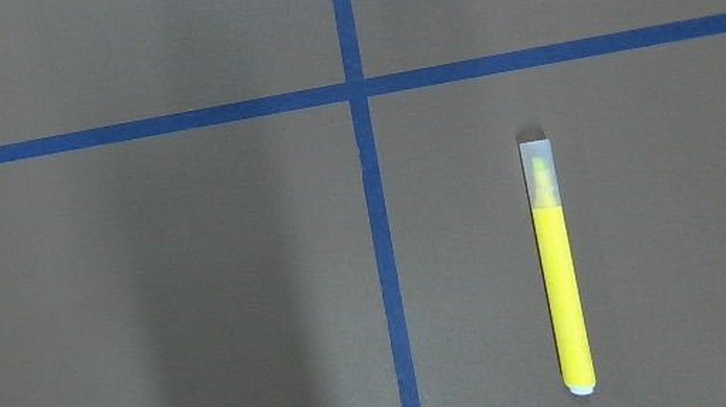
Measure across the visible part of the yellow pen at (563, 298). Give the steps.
Physical size ≈ 13.2 cm
Opposite edges: (533, 142), (582, 394)
Size in pixels = √((582 − 533)² + (394 − 142)²) = 257 px
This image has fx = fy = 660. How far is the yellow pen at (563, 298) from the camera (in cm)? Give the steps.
Distance = focal length × physical size / size in pixels = 660 × 13.2 / 257 = 33.9 cm
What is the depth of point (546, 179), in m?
0.344
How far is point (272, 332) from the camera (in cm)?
36.5
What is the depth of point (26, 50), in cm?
38.1
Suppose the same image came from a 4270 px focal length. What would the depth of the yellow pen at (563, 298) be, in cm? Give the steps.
Distance = focal length × physical size / size in pixels = 4270 × 13.2 / 257 = 219.3 cm
